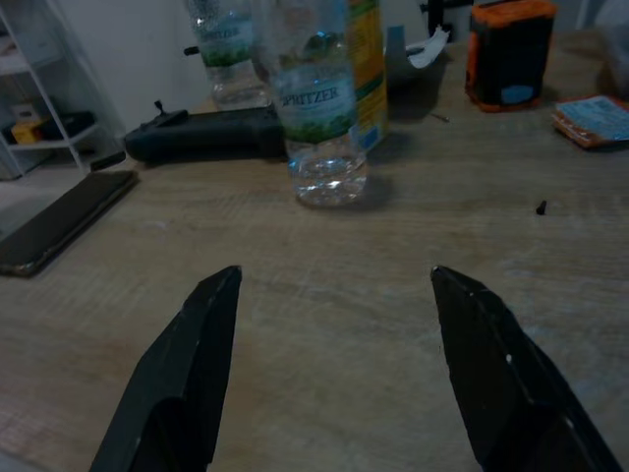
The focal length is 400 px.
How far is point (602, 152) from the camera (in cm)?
31.0
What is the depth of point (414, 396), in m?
0.180
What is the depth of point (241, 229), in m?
0.315
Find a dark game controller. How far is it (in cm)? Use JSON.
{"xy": [241, 133], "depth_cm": 40.3}
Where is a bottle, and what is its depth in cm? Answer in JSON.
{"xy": [305, 58], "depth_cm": 25.5}
